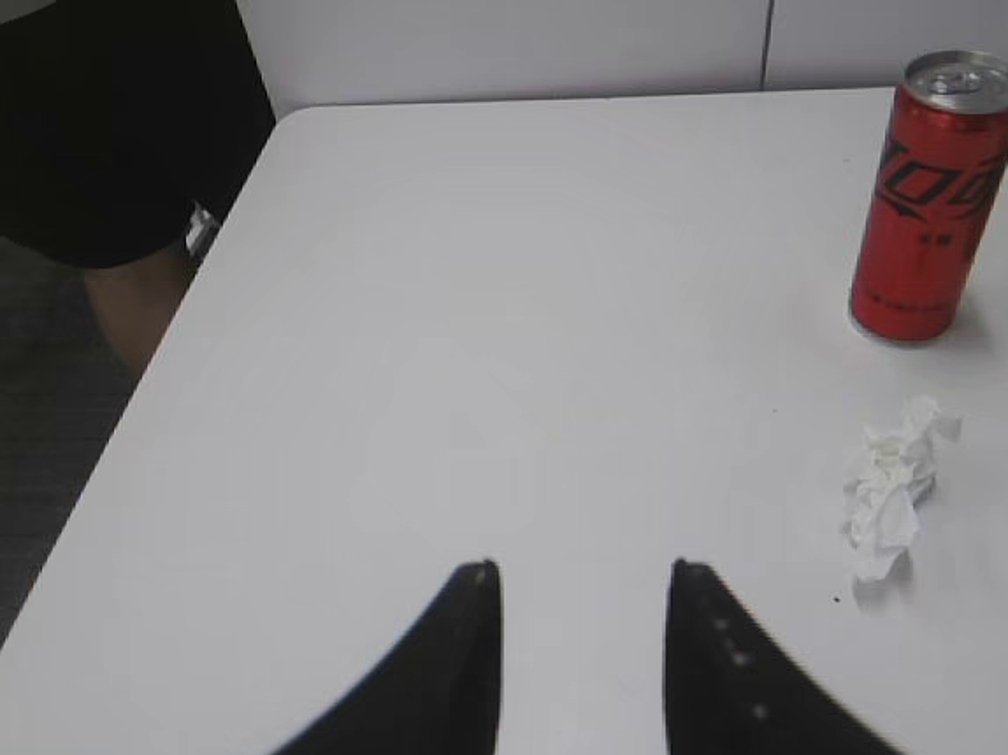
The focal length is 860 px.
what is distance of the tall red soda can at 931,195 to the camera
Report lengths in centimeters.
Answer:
40.2 centimeters.
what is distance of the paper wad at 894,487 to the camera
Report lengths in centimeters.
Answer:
37.6 centimeters.
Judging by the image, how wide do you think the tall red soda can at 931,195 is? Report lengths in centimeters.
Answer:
5.4 centimeters.
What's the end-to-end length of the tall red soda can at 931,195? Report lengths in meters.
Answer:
0.144 meters.
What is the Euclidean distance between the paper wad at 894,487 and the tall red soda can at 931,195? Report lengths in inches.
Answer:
5.4 inches.
